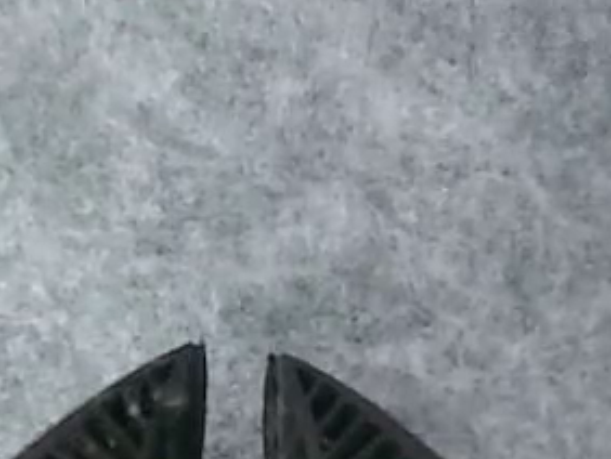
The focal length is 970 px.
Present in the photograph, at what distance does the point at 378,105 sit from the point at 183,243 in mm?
36

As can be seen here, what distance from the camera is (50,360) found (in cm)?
13.9

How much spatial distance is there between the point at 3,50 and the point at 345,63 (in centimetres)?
5.0

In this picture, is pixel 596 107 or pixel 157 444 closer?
pixel 157 444

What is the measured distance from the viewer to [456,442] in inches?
5.71

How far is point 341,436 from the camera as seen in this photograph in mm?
114

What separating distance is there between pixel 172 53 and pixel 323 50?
0.074 ft

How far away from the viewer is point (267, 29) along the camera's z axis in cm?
14.7

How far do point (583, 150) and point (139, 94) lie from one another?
0.068m

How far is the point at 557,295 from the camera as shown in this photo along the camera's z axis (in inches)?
5.85

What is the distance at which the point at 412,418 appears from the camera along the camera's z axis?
0.145m

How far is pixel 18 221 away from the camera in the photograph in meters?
0.139

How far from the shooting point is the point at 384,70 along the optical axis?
14.8 centimetres

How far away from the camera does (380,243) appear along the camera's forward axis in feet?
0.480

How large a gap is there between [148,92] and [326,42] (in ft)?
0.091

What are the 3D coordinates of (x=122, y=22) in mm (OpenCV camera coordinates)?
(-27, -30, 144)

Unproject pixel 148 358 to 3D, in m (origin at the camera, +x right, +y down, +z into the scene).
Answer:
(-0.023, 0.018, 0.140)

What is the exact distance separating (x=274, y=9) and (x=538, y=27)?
0.041m

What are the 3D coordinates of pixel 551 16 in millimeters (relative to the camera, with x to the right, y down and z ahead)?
(38, -33, 151)
